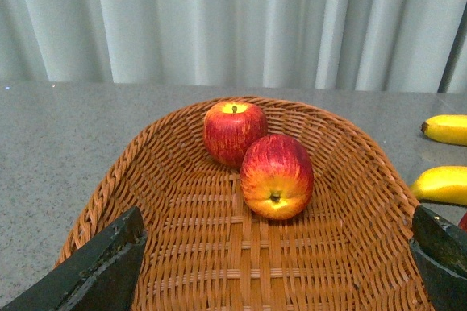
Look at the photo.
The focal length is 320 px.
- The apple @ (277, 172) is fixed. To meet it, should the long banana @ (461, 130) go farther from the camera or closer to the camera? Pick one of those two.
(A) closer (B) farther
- A
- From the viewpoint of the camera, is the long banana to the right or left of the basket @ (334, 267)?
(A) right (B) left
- A
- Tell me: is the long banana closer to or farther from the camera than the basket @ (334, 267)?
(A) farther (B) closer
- A
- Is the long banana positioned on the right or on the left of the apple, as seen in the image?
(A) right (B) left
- A
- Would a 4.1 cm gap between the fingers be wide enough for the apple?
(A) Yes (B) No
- B
